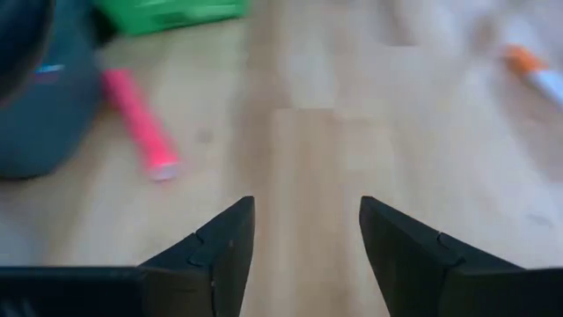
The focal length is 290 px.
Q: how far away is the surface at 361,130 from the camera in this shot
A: Approximately 22.1 cm.
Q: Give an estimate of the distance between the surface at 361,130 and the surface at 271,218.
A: Approximately 9.8 cm.
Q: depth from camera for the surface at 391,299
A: Approximately 8.3 cm.
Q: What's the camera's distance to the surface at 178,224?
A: Approximately 18.4 cm.
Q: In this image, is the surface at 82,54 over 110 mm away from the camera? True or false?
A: True.
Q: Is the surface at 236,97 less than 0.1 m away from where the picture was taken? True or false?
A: False.
